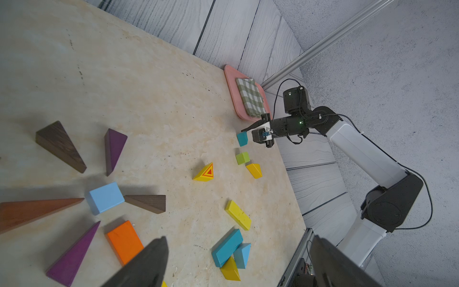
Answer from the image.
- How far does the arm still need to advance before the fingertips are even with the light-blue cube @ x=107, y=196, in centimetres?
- 10.3 centimetres
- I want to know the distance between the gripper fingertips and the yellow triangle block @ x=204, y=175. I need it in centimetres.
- 26.8 centimetres
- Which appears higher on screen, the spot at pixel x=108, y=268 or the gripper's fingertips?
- the gripper's fingertips
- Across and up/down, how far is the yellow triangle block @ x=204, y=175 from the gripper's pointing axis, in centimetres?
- left 6.6 centimetres, down 11.6 centimetres
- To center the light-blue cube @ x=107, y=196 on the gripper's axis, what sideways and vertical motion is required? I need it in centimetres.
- left 17.0 centimetres, down 5.8 centimetres
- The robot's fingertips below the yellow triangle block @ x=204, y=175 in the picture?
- yes
